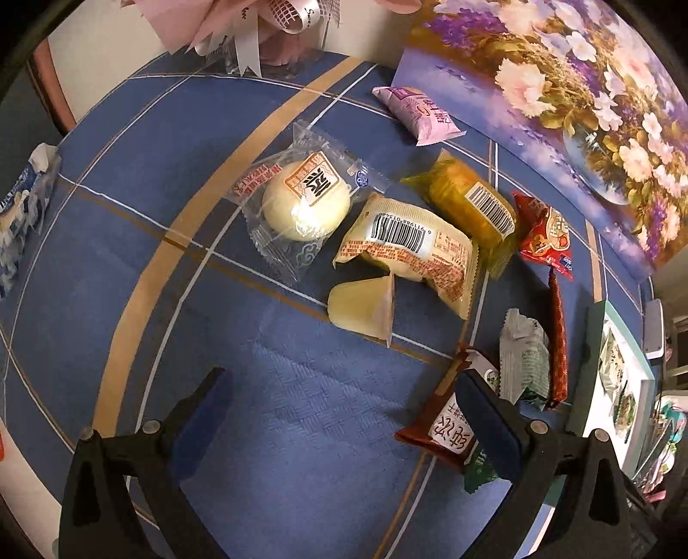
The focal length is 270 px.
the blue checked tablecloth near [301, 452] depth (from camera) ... 14.2 centimeters
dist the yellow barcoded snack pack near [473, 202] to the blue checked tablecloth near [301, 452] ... 21.1 centimeters
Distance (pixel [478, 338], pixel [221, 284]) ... 19.2 centimeters
